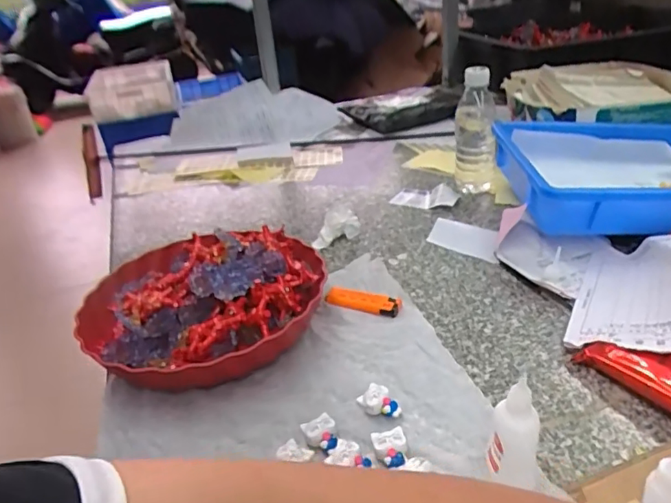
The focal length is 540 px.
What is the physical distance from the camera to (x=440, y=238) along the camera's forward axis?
0.674m

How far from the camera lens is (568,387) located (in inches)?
17.64

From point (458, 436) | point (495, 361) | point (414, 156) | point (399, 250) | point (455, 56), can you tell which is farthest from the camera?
point (455, 56)

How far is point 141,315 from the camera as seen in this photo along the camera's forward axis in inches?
19.77

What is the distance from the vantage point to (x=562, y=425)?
1.362 feet

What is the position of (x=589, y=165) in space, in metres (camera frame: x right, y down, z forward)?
(0.379, -0.129, 0.782)

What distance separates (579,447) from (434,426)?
0.359 feet

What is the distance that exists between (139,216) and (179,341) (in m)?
0.374

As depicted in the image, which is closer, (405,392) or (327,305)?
(405,392)

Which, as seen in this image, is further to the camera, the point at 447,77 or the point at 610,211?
the point at 447,77

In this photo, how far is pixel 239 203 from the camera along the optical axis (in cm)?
83.6

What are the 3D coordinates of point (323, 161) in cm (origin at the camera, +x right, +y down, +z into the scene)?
(-2.2, -17.0, 101.0)

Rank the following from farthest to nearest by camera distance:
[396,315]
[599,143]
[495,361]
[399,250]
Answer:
[599,143]
[399,250]
[396,315]
[495,361]

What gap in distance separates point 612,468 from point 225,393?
0.319 m

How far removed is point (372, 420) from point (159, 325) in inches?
8.83

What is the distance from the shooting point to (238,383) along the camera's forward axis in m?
0.496

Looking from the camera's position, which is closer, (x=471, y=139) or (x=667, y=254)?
(x=667, y=254)

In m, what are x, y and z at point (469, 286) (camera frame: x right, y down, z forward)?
(0.150, 0.040, 0.592)

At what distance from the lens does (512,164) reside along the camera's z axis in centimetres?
71.1

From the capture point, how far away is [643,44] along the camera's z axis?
110.7 cm

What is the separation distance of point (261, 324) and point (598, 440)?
0.302 meters

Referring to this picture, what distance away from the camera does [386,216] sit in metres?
0.762

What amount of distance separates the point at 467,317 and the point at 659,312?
0.174 metres
